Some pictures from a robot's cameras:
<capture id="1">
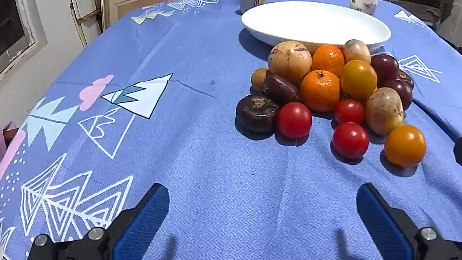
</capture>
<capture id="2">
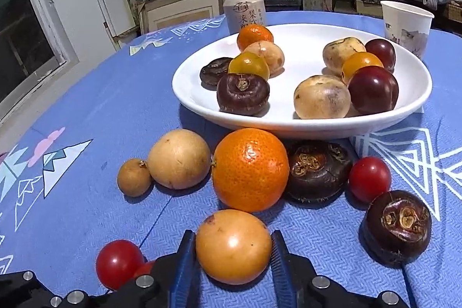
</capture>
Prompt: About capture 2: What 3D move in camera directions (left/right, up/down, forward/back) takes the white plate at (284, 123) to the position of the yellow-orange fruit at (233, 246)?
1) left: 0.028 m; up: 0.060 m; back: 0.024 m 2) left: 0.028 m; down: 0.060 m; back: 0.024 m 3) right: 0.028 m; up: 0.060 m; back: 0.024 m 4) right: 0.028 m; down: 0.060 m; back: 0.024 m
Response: 2) left: 0.028 m; down: 0.060 m; back: 0.024 m

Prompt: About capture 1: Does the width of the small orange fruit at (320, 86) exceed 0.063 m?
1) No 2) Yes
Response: 1) No

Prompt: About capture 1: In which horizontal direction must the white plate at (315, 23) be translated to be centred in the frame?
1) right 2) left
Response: 2) left

